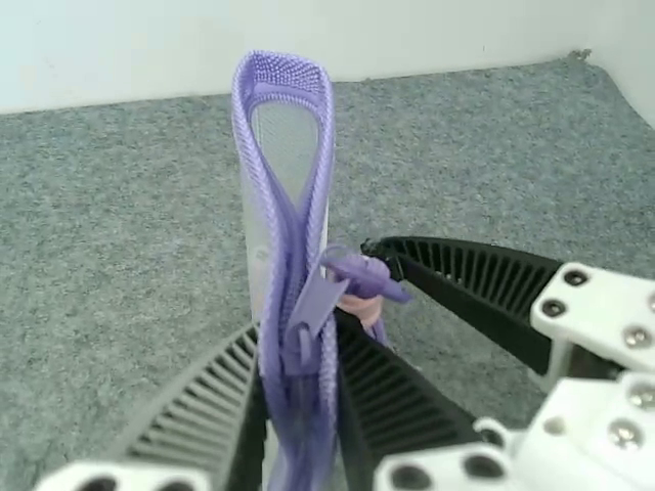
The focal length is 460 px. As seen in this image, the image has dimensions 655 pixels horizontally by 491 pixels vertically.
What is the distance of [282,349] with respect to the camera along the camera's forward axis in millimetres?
101

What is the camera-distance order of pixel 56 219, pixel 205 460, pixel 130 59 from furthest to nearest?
pixel 130 59 > pixel 56 219 > pixel 205 460

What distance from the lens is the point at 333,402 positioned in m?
0.10

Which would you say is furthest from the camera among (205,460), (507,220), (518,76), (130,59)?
(518,76)

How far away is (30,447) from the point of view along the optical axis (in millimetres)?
256

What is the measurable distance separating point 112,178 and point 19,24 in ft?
0.42

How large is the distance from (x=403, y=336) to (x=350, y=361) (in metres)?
0.25

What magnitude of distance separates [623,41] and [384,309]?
1.802 ft

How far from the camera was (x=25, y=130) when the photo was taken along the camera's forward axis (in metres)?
0.38

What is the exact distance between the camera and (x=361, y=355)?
10.2cm

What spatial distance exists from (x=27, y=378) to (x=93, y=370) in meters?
0.04

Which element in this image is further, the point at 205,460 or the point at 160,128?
the point at 160,128

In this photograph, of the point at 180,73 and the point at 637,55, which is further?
the point at 637,55

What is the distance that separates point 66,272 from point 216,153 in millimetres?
159

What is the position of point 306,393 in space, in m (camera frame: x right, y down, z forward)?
(-0.004, 0.033, 0.103)

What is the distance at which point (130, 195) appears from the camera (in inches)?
14.38

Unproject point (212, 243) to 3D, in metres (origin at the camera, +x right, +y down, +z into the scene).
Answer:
(-0.088, -0.002, 0.356)

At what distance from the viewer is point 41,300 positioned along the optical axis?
30.4cm

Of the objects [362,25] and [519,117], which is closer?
[362,25]

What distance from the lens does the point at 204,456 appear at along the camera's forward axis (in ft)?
0.25

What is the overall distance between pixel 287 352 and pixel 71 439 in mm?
228

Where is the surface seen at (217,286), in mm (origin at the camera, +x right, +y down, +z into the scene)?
(-79, 29, 336)

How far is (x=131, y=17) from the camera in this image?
36.9cm
